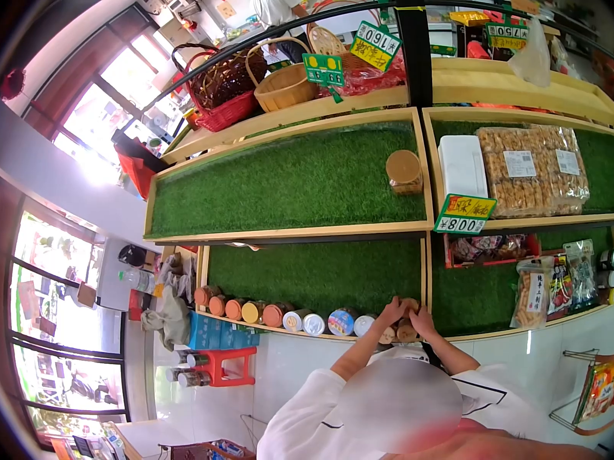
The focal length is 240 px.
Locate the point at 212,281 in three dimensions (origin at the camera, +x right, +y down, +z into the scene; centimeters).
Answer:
(-52.4, 28.3, 121.1)

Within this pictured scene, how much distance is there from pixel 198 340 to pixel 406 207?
129.8 cm

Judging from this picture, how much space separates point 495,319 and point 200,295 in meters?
1.37

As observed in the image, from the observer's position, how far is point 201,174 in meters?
0.85

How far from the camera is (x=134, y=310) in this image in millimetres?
2424

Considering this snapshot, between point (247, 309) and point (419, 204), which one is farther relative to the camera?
point (247, 309)

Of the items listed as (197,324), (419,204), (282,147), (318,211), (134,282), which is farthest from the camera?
(134,282)

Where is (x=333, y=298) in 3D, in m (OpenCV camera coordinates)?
(0.108, 0.289, 0.960)

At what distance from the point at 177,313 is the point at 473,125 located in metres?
1.54

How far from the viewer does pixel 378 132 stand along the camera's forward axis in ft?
1.93

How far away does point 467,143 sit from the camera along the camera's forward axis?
40.3cm

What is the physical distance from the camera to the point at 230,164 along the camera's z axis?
79.4 centimetres

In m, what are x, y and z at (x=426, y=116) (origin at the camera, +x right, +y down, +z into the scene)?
(0.303, -0.295, 0.499)

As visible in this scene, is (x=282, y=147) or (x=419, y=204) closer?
(x=419, y=204)

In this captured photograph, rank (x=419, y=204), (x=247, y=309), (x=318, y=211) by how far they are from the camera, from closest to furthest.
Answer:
(x=419, y=204)
(x=318, y=211)
(x=247, y=309)

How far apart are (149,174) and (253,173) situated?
656 millimetres

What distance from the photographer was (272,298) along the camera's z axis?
106.2 centimetres

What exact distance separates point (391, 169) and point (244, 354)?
1612 millimetres

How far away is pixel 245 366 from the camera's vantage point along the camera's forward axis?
5.041 feet

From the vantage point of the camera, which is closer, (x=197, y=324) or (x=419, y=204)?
(x=419, y=204)

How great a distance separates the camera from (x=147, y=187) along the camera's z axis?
0.97 m

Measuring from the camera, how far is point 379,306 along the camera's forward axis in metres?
0.86

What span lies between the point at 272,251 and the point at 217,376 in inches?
39.71
